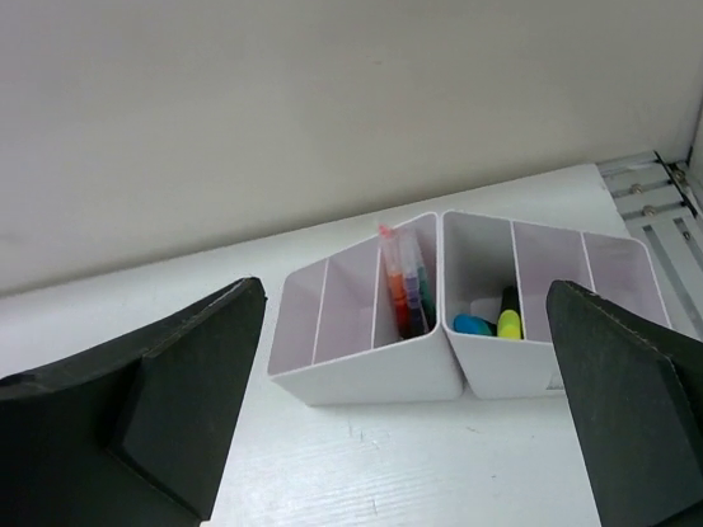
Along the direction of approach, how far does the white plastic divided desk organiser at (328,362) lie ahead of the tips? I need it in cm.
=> 6.9
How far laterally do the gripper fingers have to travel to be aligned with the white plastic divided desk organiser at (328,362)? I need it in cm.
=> 5.1 to the left
